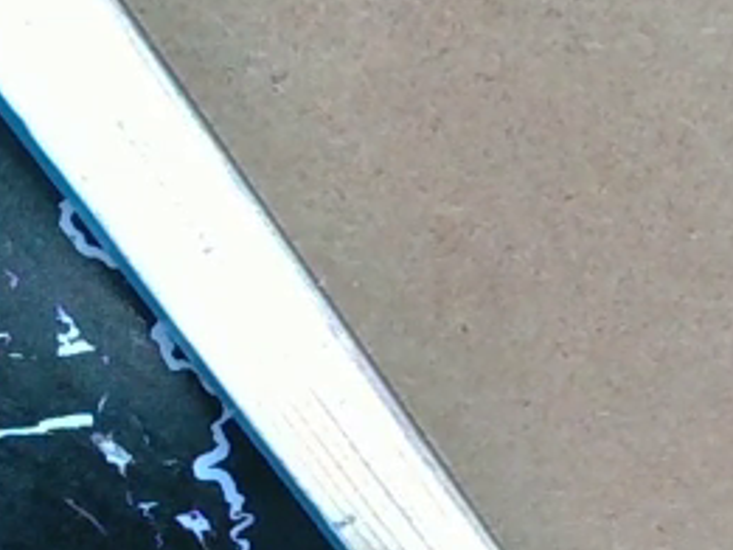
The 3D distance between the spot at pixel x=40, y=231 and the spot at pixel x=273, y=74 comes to 32 mm.
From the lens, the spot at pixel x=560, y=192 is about 154 mm away.
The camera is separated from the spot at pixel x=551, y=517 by 168 mm.
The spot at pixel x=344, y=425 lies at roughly 148 mm from the camera.
